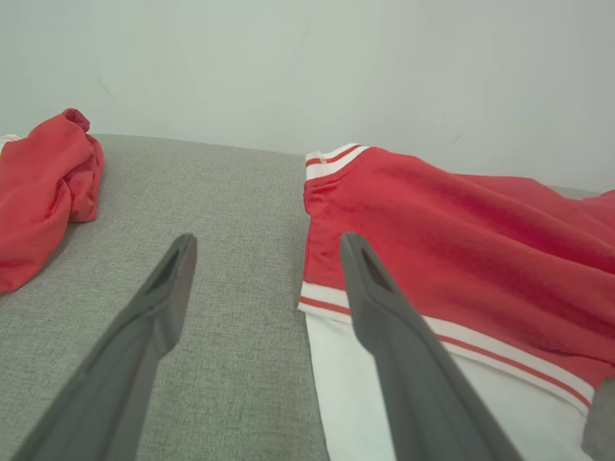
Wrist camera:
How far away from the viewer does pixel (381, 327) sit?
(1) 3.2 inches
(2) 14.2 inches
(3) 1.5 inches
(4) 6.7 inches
1
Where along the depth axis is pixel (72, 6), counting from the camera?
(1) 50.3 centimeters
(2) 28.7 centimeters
1
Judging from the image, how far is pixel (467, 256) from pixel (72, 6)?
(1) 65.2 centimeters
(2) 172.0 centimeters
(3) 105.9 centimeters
1
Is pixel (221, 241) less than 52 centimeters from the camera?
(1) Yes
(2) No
1
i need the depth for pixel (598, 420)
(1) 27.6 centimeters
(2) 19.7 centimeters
2
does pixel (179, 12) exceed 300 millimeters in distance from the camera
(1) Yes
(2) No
1
